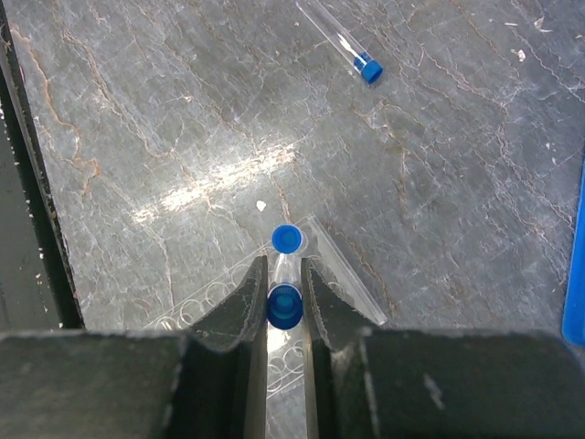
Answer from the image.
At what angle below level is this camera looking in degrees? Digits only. 81
